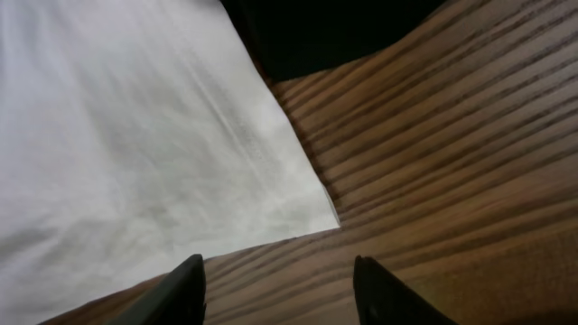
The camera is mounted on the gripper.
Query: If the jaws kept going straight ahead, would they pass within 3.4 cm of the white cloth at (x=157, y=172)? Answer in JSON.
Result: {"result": false}
